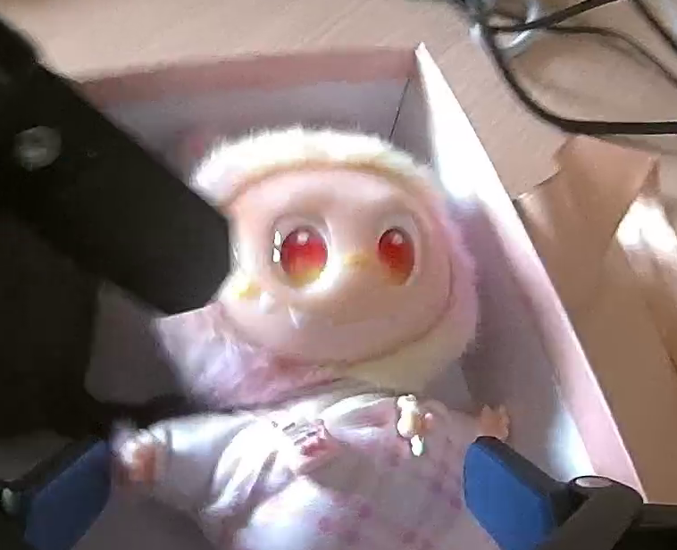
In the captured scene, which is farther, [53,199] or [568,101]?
[568,101]

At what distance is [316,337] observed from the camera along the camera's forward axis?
0.162 meters

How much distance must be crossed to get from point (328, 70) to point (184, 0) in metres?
0.154

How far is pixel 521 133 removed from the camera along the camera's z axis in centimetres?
29.5

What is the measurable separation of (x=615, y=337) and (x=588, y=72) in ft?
0.522

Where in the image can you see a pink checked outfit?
(350, 520)

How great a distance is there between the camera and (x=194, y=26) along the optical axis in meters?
0.306

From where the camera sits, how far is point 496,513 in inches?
4.24

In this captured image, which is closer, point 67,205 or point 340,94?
point 67,205

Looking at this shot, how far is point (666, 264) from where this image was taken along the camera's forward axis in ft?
0.874

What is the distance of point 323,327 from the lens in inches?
6.38

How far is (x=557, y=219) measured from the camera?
26.8 cm

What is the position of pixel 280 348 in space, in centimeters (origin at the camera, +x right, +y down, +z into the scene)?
(-1.4, 1.8, 16.1)

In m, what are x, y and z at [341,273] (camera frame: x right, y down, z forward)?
(0.001, 0.000, 0.164)

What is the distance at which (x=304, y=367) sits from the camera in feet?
0.533

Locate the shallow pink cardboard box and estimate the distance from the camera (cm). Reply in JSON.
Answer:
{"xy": [536, 319], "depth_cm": 18.0}

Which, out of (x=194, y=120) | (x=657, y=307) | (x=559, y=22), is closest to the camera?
(x=194, y=120)

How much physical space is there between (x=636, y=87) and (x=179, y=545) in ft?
1.017

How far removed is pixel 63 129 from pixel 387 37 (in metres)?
0.268
